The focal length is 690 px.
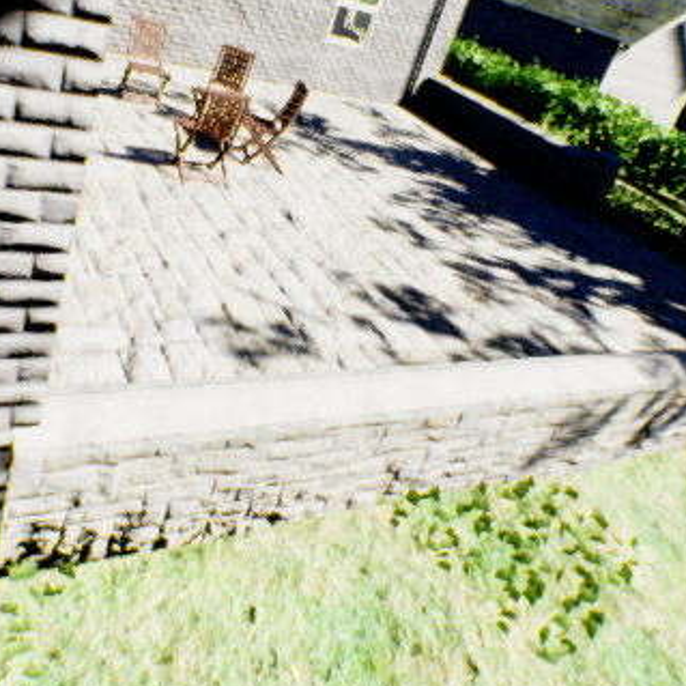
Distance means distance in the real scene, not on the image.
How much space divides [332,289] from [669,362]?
283 centimetres

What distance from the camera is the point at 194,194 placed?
729 centimetres

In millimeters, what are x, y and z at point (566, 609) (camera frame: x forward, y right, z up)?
(4180, 1221, -1444)

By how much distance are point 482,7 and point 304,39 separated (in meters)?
19.8

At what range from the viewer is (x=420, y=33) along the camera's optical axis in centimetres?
1407

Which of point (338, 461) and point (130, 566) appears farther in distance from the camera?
point (338, 461)

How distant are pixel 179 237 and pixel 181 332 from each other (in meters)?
1.57

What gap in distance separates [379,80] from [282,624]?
42.4 feet

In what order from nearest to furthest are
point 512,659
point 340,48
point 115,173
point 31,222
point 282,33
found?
point 31,222, point 512,659, point 115,173, point 282,33, point 340,48

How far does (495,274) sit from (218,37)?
739 centimetres

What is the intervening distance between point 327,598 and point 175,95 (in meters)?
8.72

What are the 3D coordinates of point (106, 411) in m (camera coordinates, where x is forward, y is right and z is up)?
(2.97, -1.03, -0.28)

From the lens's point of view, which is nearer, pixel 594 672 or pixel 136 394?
pixel 136 394

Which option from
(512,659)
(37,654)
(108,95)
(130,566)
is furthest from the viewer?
(108,95)

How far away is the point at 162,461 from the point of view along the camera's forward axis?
126 inches

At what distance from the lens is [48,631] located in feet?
9.98

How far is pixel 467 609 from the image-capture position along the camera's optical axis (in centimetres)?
394

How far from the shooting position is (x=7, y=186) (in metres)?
2.13

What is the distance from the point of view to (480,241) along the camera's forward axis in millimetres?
8956

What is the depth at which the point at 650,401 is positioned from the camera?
5400 mm

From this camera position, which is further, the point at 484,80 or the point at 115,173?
the point at 484,80

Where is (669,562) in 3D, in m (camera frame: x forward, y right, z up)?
(4.91, 2.11, -1.38)

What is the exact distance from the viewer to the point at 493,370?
14.4 feet
